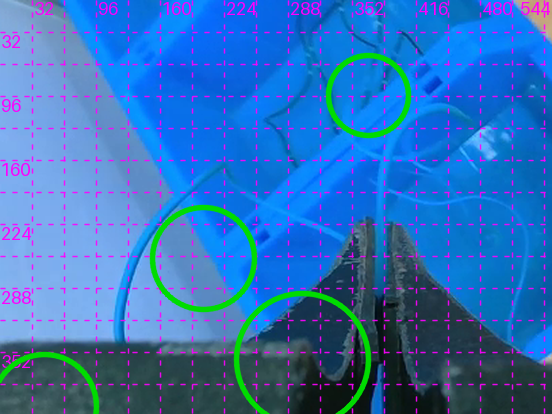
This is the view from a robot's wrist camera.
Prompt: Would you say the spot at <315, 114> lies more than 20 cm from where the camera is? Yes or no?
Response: yes

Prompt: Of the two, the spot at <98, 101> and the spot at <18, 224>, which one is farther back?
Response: the spot at <98, 101>

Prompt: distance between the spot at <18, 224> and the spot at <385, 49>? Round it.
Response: 27 cm

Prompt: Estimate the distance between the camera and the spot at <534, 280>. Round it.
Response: 37 cm

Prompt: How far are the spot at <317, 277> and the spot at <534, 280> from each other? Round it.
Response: 15 cm

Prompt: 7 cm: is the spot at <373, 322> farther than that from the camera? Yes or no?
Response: yes

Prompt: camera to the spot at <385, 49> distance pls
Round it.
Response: 44 cm

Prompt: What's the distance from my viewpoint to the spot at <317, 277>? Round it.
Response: 43 cm

